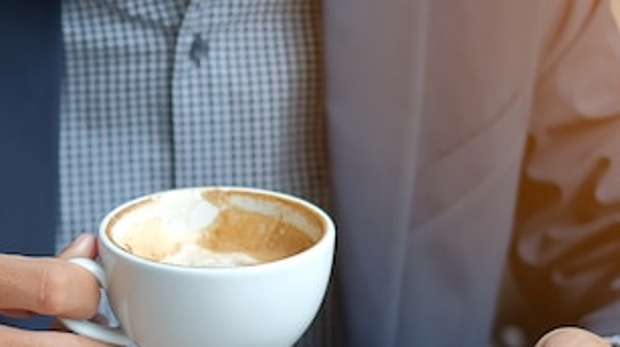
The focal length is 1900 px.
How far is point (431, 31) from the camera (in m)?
1.044
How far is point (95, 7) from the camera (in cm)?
106.2
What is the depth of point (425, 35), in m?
1.040
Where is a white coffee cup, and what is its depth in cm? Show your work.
Position in the image: (211, 277)
Edge pixels: (65, 321), (332, 261)
Apparent span = √((332 - 65)² + (321 - 261)²) = 274 px
Actual span ≈ 11.5 cm
Distance from the camera = focal length × actual span / apparent span = 1900 × 11.5 / 274 = 79.7 cm
